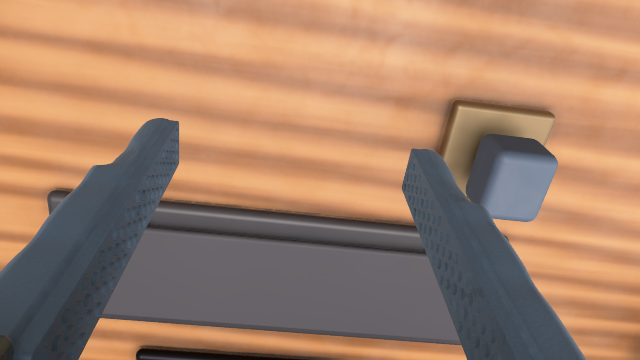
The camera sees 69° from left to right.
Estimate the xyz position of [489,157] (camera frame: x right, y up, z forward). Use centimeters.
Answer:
(13.1, 1.7, 36.3)

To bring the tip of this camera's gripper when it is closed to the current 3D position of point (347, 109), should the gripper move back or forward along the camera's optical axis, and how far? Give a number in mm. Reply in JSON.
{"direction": "forward", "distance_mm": 236}

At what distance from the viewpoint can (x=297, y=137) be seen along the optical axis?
16.34 inches

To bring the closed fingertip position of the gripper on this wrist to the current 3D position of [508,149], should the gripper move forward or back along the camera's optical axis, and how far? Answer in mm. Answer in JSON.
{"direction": "forward", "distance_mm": 184}

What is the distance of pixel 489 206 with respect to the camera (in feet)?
1.20

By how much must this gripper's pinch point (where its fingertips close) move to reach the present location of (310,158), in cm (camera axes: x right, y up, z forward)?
(0.0, 1.1, 25.8)

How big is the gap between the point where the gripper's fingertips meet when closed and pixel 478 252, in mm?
77

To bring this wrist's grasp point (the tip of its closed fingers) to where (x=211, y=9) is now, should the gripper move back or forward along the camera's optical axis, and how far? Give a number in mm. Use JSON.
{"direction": "forward", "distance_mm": 194}

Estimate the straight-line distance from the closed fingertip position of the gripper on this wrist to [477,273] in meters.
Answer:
0.08

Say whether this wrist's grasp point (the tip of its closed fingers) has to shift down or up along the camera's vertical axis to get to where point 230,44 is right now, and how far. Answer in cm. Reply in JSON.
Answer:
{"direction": "up", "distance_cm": 10.0}

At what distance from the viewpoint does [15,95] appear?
389mm

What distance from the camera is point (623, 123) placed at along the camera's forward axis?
1.376ft

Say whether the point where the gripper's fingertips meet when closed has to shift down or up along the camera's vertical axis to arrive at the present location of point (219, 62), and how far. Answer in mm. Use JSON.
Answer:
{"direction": "up", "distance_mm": 87}

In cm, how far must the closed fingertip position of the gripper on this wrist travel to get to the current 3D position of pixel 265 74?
23.6

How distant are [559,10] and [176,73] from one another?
311 mm

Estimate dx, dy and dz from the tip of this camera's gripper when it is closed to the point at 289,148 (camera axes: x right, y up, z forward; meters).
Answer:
(-0.019, 0.020, 0.252)

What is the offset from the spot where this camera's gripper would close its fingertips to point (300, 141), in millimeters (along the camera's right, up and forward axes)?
(-9, 26, 249)

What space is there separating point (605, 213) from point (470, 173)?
0.573ft

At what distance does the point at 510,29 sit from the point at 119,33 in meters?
0.31

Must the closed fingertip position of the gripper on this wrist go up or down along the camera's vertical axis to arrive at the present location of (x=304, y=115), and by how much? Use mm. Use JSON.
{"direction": "up", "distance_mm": 47}
